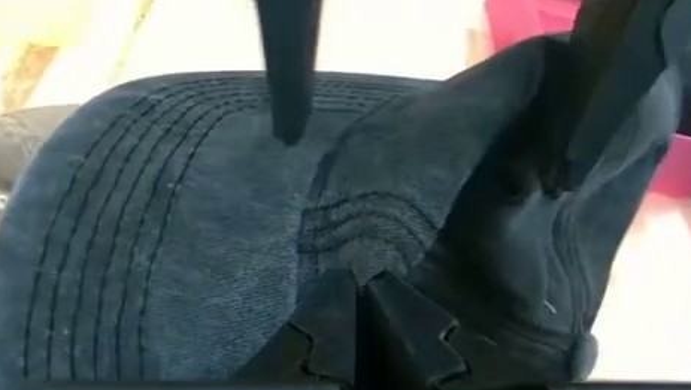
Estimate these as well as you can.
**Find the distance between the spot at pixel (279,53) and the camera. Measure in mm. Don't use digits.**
one hundred fifteen millimetres

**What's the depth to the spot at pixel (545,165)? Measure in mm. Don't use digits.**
one hundred twenty-seven millimetres

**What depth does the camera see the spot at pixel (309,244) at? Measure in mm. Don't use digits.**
one hundred twenty-five millimetres

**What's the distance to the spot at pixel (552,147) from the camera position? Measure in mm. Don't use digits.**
one hundred twenty-four millimetres

